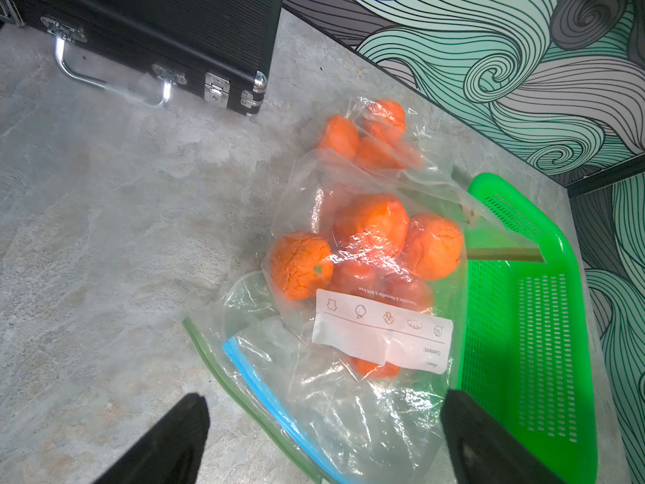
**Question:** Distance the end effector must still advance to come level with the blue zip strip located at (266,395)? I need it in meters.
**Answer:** 0.100 m

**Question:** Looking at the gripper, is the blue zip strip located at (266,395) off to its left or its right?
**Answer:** left

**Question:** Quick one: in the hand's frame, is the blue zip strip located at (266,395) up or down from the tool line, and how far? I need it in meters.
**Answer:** 0.135 m down

